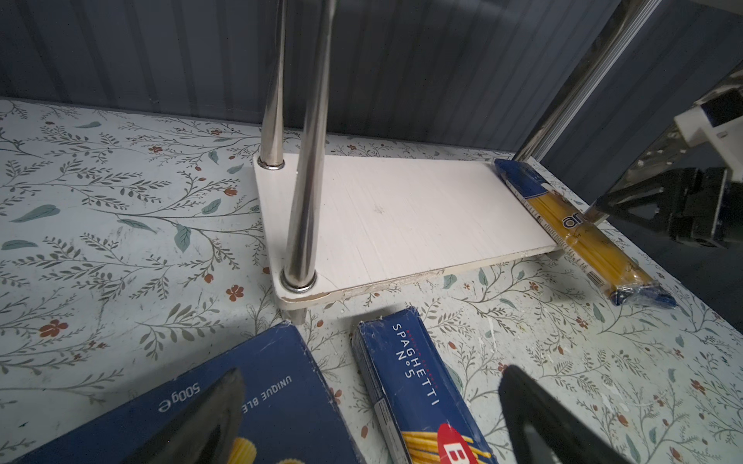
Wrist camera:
### How far is the narrow spaghetti box seen at (429, 427) from the end effector fingertips in cm? Digits only.
14.0

